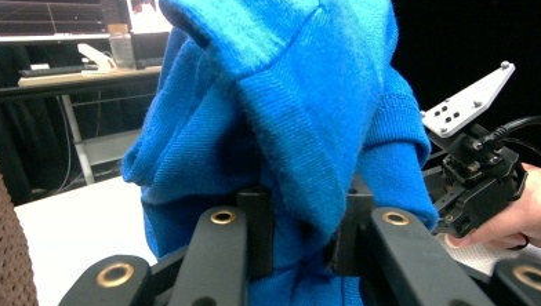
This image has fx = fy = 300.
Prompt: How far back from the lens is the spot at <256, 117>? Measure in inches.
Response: 2.6 in

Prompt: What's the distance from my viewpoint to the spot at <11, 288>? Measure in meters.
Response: 0.195 m

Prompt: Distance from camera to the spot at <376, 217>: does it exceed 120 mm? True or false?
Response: false

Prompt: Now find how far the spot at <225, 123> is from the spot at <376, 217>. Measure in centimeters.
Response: 4.4 cm

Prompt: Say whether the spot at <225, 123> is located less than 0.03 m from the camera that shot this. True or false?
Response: false

